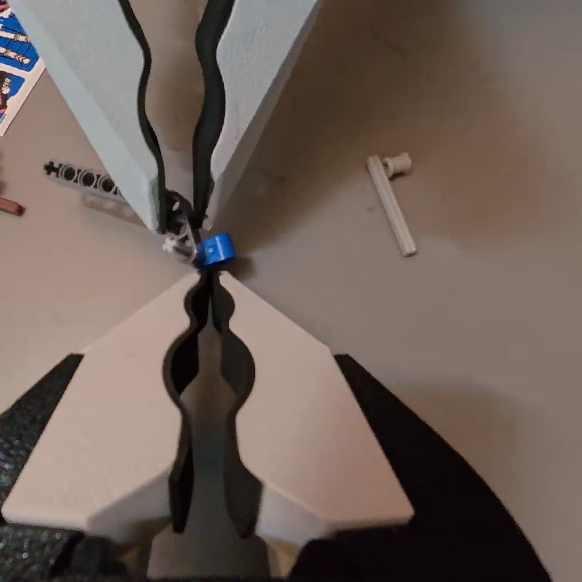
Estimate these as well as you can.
1. I'd like the distance from the camera to pixel (568, 116).
18.6 centimetres
2. Along the viewing direction, how far away is pixel (540, 31)?
19.7 centimetres
3. Straight-line distance, pixel (540, 31) to pixel (405, 228)?
10.4 centimetres
4. Along the viewing direction, how far away is pixel (397, 163)?
16.6 centimetres
5. Pixel (405, 228) is further than pixel (172, 433) by how much?
8.7 centimetres
